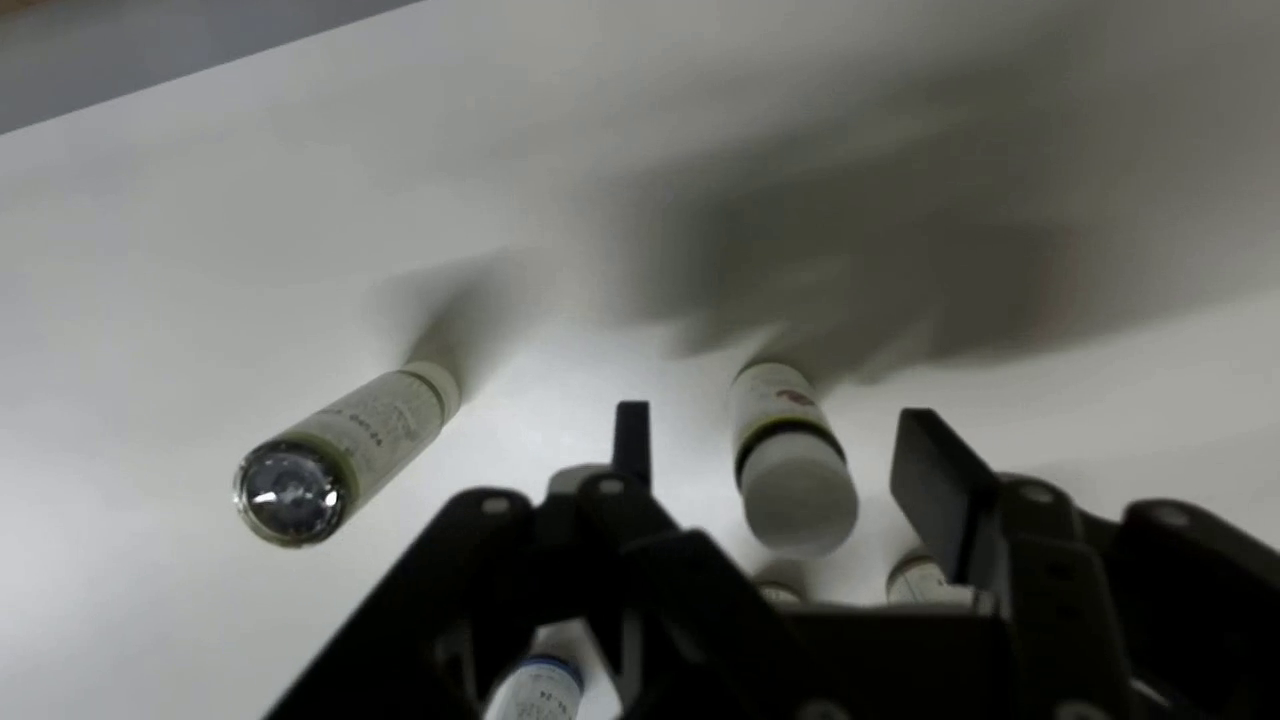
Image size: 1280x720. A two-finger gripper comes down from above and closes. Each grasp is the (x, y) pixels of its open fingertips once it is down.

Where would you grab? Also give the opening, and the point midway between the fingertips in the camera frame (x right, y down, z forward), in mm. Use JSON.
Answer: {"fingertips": [[690, 473], [883, 424]], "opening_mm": 45, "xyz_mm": [32, 20, 167]}

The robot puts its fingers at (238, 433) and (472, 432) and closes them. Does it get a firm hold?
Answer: Yes

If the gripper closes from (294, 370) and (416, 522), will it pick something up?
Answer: Yes

